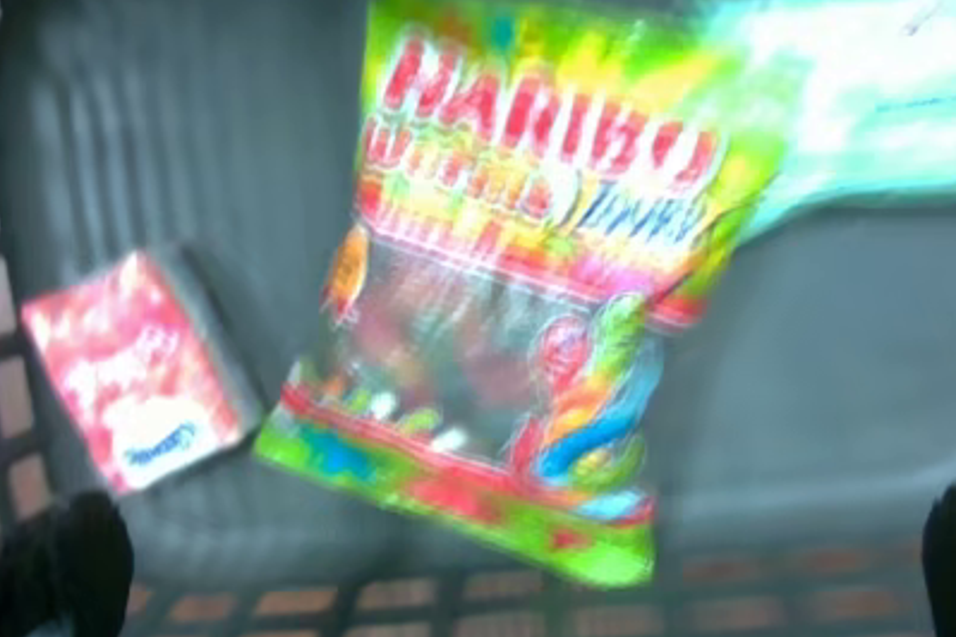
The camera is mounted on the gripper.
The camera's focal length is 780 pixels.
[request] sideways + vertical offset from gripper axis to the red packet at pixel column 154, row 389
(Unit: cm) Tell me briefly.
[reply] Move the gripper 12.4 cm left and 7.9 cm down.
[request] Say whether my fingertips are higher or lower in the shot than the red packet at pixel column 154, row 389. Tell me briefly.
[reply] The fingertips are lower in the shot.
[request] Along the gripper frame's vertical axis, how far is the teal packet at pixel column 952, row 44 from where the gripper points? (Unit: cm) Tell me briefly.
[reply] It's 2.6 cm up in the gripper's frame.
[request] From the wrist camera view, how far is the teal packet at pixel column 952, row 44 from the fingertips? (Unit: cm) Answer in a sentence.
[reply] Distance from the claw tips to the teal packet at pixel column 952, row 44 is estimated at 22.0 cm.
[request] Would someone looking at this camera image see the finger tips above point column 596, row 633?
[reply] Yes.
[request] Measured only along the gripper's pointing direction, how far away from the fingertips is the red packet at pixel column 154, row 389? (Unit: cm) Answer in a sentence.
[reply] The approach depth from the fingertips to the red packet at pixel column 154, row 389 is about 13.9 cm.
